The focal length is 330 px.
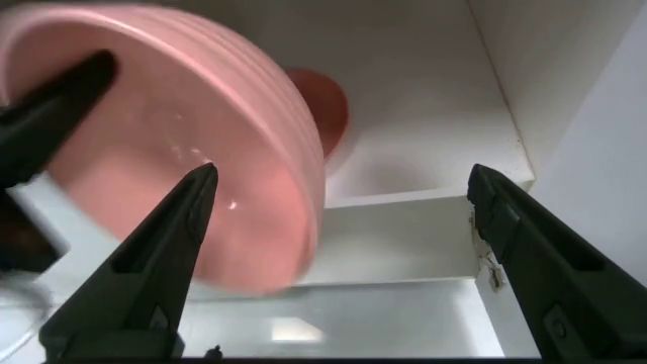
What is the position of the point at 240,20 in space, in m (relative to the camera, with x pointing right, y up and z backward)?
(-0.117, 0.237, -0.476)

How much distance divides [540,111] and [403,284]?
1.467 feet

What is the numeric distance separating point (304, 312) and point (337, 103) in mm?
465

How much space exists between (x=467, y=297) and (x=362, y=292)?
0.619 ft

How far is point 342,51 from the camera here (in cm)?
38.9

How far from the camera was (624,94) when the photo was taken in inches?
6.49

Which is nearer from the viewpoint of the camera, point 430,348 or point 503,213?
point 503,213

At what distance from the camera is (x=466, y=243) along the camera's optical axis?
0.505 meters

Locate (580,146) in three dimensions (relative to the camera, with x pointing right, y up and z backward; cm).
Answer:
(16.5, 2.4, -20.5)

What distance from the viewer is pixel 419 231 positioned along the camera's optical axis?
536 mm

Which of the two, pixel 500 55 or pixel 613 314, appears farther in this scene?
pixel 500 55

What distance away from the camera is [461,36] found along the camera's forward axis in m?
0.351

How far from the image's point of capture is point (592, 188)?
201 millimetres

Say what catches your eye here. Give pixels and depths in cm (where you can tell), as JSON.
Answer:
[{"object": "red dish", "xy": [326, 101], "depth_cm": 33.5}, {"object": "bowl", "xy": [182, 131]}]

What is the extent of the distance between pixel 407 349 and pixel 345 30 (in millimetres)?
522

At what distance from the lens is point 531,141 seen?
265mm

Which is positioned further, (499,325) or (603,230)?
(499,325)

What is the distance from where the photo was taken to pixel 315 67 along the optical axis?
38.6cm
